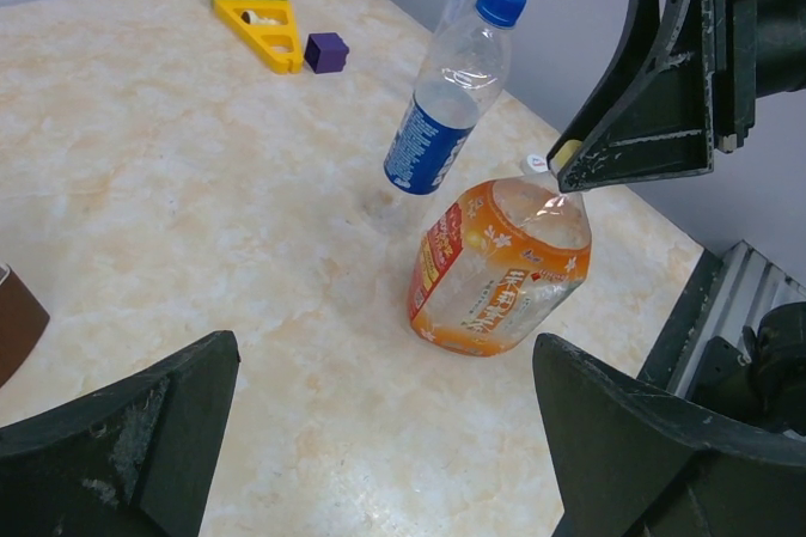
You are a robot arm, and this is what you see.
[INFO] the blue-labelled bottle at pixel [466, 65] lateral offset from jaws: Right 2.3 in
